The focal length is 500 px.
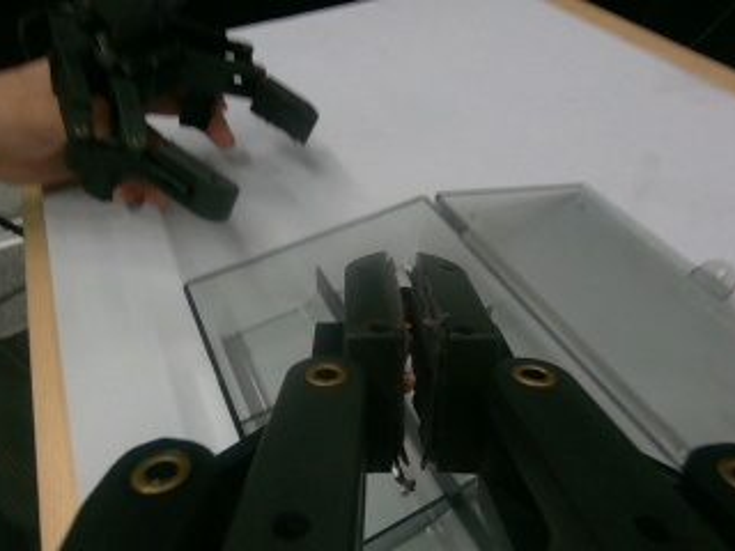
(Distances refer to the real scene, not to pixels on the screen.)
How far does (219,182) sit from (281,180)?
11.7 centimetres

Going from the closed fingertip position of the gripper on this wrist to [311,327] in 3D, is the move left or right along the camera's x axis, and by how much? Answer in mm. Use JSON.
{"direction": "left", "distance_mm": 33}

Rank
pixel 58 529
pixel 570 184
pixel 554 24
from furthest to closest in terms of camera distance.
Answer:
pixel 554 24 → pixel 570 184 → pixel 58 529

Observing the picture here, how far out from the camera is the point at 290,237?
292 mm

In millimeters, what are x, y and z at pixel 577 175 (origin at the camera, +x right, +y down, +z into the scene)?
(138, -66, 332)

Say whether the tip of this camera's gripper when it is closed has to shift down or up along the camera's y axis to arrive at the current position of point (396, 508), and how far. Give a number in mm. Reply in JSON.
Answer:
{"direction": "down", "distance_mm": 83}

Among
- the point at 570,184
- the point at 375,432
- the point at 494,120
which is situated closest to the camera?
the point at 375,432

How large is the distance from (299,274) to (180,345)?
7.0 centimetres

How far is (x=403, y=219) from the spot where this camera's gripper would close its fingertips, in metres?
0.138

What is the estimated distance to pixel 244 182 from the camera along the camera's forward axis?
327mm

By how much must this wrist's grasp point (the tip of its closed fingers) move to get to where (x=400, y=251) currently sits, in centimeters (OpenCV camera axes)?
(1.2, -1.9, 15.2)

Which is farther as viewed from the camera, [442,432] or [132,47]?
[132,47]

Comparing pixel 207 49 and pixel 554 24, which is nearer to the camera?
pixel 207 49

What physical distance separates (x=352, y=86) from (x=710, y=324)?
11.95 inches

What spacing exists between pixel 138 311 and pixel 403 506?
0.541 feet

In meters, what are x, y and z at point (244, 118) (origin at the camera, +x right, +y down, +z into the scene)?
(-0.095, -0.121, 0.380)

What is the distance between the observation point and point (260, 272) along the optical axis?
0.223 meters

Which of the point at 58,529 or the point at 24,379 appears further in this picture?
the point at 24,379

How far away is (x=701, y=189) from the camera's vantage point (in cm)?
32.2

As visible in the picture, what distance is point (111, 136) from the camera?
22.5 centimetres

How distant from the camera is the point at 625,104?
390mm

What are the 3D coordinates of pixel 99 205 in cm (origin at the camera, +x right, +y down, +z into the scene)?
(-17.2, -4.5, 31.4)

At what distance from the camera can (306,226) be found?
0.298 metres

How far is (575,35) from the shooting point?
0.473 meters

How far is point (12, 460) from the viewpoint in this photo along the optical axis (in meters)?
0.228

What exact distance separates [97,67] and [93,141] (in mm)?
44

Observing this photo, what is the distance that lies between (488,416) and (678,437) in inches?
7.26
